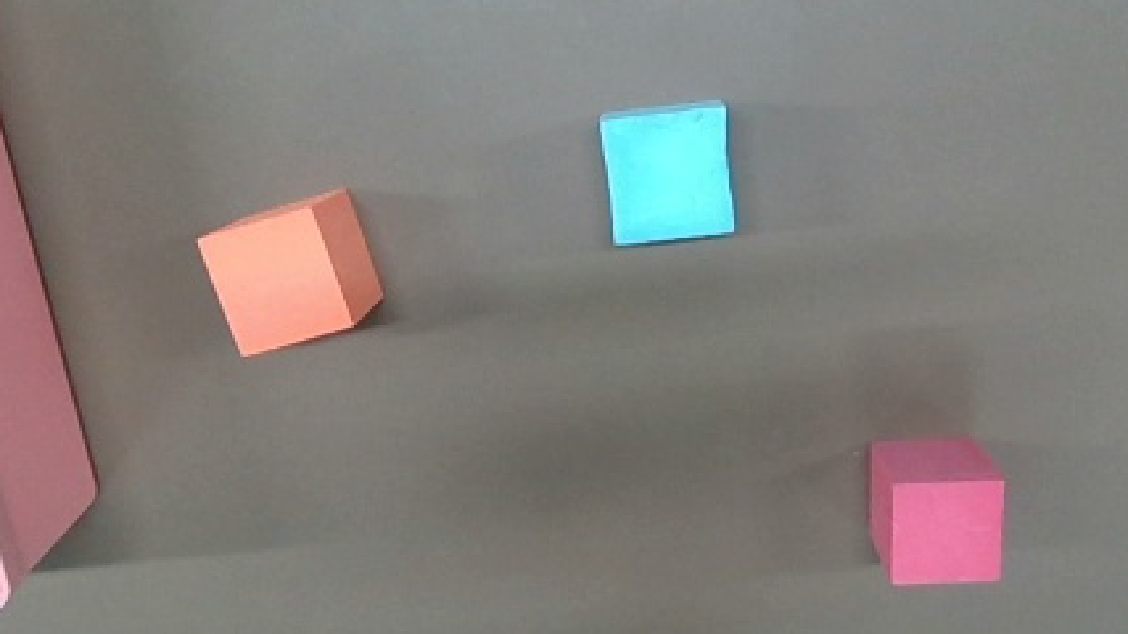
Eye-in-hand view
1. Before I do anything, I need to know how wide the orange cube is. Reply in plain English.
It measures about 7.7 centimeters.
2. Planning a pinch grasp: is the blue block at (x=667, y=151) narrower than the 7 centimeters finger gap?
Yes.
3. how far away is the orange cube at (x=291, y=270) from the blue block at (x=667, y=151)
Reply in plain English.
Looks like 18.9 centimeters.
